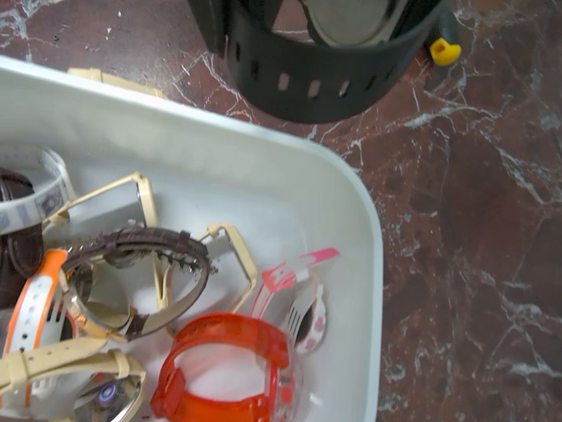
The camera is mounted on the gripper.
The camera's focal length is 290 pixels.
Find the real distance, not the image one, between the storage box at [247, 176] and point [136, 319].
~10.3 cm
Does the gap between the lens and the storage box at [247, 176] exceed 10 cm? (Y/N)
Y
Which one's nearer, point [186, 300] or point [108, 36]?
point [186, 300]
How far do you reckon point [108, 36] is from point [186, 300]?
~18.3 cm
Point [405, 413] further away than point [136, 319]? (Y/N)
Y
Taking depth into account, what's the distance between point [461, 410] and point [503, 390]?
~4.6 cm
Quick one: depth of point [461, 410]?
~24.8 cm
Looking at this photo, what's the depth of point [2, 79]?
~11.6 cm
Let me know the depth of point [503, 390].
~26.6 cm
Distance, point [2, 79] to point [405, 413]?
~31.1 cm
